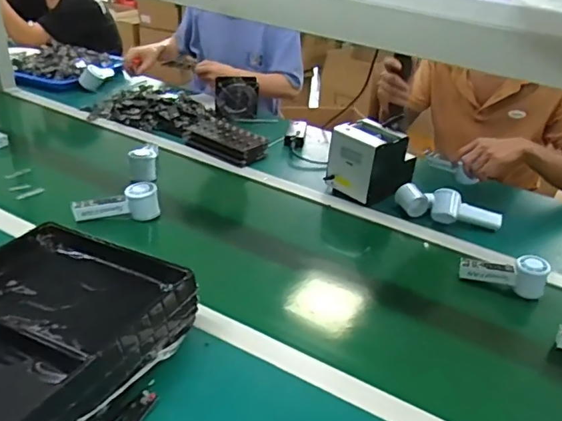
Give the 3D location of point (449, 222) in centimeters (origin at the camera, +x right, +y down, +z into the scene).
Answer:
(35.4, 2.4, 100.4)

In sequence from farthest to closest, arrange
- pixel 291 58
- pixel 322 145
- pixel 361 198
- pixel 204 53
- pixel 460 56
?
pixel 204 53 → pixel 291 58 → pixel 322 145 → pixel 361 198 → pixel 460 56

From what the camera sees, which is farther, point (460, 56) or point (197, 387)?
point (197, 387)

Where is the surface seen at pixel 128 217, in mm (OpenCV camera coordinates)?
(-292, 13, 995)

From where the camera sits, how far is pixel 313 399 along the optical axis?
2.116 ft

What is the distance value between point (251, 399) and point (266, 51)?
4.079 ft

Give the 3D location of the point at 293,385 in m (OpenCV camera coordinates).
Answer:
(0.018, 0.234, 0.663)

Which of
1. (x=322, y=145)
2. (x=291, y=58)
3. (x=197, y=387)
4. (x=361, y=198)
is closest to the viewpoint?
(x=197, y=387)

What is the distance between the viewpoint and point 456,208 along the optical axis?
3.306 ft

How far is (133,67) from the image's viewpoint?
1.646 meters

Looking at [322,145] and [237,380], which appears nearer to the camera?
[237,380]

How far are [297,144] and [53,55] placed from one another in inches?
34.36

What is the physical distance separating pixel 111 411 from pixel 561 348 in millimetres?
650

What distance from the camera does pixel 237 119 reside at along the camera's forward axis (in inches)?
57.52

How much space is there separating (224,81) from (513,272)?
3.094 feet

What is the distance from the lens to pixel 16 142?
1.643 m

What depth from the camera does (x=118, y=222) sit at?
39.34 inches

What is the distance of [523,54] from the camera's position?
41.9cm

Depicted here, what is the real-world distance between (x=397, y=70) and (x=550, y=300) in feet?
1.850

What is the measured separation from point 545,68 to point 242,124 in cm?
112.4

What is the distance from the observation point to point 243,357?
70.0 cm

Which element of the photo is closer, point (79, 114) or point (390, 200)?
point (390, 200)

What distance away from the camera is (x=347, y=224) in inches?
42.80
